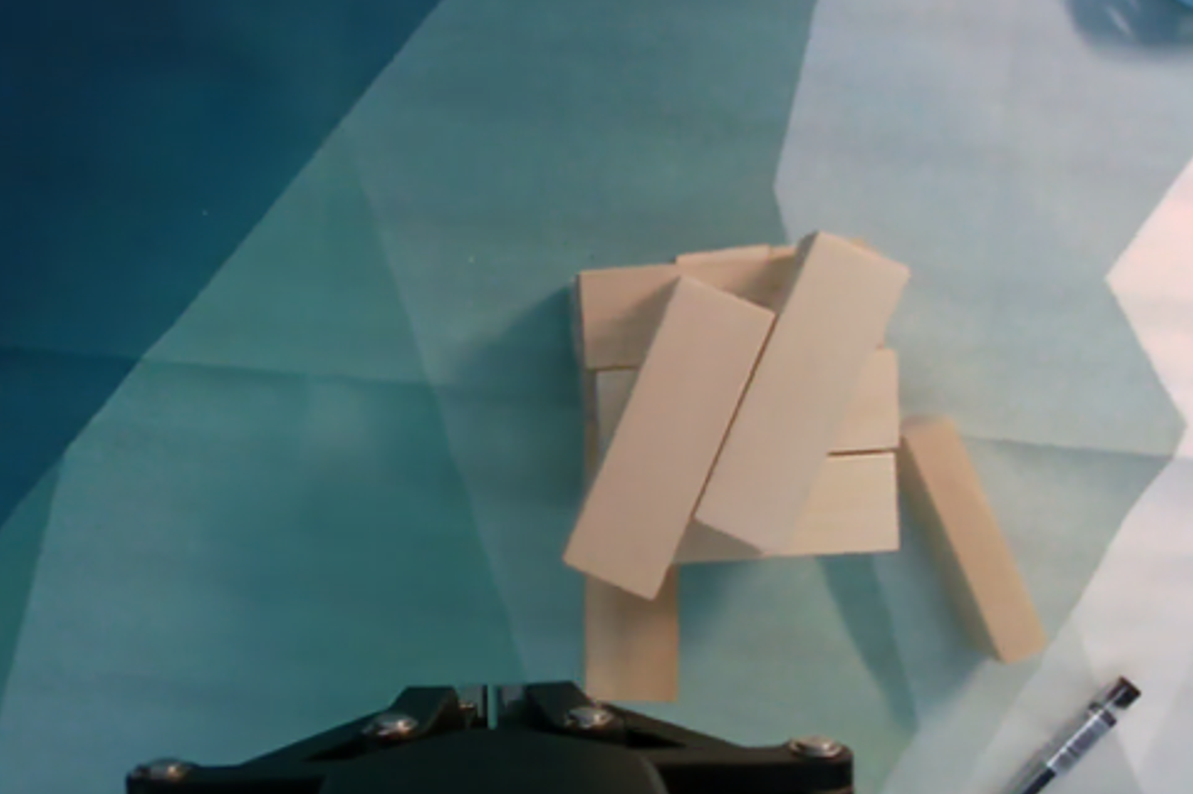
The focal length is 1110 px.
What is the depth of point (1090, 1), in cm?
35.0
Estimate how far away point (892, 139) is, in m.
0.352
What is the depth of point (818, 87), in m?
0.351
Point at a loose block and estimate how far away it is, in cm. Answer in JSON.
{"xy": [971, 535], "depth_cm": 33.5}
